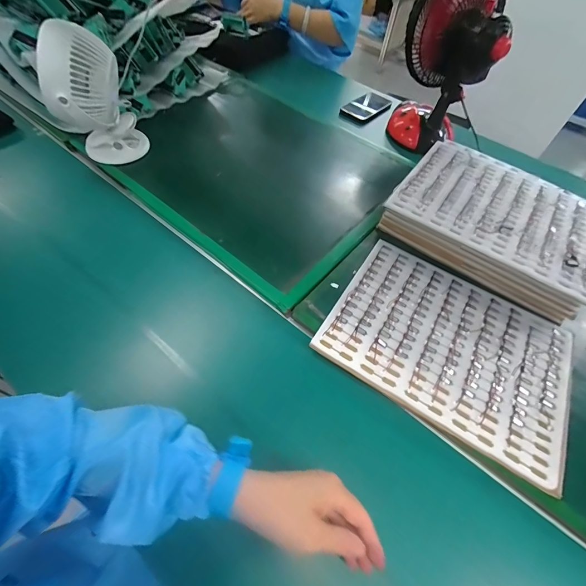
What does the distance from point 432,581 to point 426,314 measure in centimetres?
49.1

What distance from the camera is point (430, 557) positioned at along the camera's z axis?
1.908 ft

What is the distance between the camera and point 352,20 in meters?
0.862

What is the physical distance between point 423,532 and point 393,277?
0.509 meters

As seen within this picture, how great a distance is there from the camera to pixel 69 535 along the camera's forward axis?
1.155ft

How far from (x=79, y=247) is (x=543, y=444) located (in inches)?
43.89

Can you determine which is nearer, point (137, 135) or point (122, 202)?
point (137, 135)

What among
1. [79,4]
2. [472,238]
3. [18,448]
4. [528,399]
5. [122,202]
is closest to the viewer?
[18,448]

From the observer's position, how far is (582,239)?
1.538 feet

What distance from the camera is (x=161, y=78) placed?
64.7 centimetres

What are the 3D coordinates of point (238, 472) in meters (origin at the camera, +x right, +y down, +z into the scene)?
(-0.050, 0.165, 0.288)

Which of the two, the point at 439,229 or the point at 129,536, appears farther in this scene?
the point at 439,229

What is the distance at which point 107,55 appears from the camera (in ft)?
1.523

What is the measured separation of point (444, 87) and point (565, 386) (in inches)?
23.46

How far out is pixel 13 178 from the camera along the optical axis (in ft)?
2.199

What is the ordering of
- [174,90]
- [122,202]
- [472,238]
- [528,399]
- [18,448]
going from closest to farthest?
1. [18,448]
2. [528,399]
3. [472,238]
4. [174,90]
5. [122,202]

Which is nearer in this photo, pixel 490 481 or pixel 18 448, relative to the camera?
pixel 18 448

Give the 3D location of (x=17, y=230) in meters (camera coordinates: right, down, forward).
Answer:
(-0.640, -0.146, 0.727)

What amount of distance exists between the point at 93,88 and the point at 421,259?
0.578 m

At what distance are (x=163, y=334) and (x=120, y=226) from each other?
27.82 inches

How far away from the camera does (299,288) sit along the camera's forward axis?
18.79 inches

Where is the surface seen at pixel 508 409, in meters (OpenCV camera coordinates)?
(0.271, 0.146, 0.393)

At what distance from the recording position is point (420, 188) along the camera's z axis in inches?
19.98
